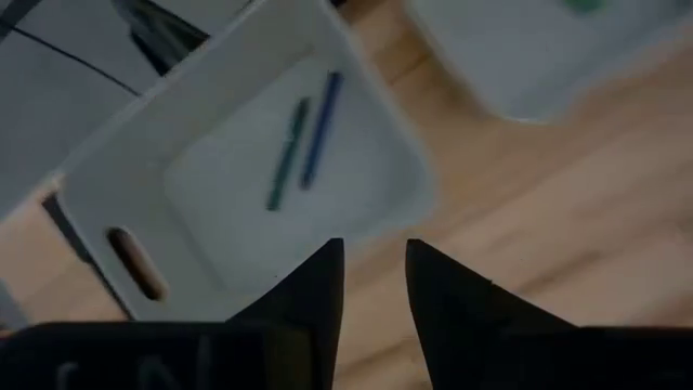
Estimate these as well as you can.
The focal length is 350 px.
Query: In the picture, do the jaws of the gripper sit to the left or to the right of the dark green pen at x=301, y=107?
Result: Right.
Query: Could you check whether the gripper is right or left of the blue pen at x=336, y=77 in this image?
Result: Right.
